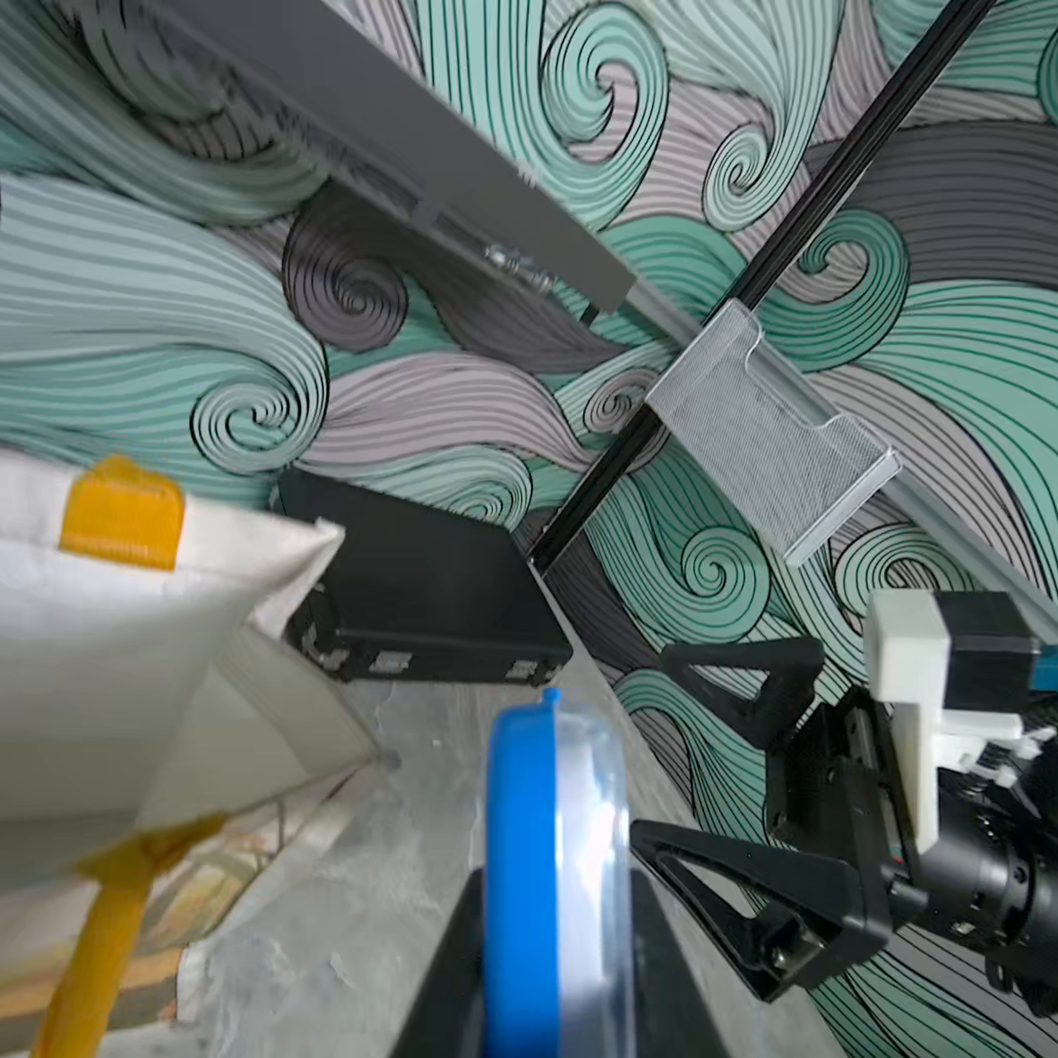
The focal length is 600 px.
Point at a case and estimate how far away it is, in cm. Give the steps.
Pixel: (551, 883)
Opposite edges: (484, 881), (630, 881)
Apparent size = 630 - 484 = 146 px
Physical size: about 1.8 cm
Depth = focal length * physical size / apparent size = 600 * 1.8 / 146 = 7.4 cm
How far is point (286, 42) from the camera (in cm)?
27.6
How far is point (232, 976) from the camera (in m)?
0.336
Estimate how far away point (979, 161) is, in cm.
64.4
